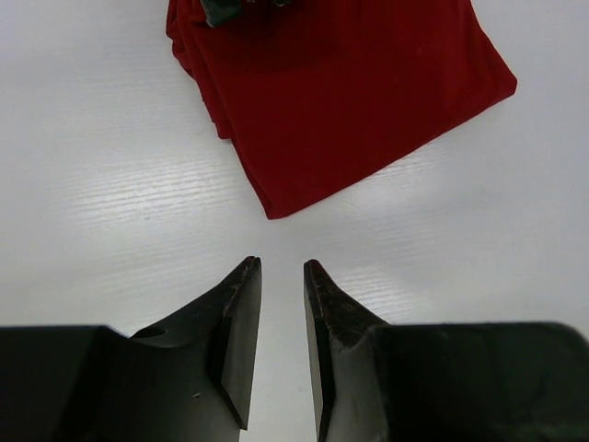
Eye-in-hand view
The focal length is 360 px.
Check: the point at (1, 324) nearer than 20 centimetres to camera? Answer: No.
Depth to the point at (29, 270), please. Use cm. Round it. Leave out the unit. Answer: 27
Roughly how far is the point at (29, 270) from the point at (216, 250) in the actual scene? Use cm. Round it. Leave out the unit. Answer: 14
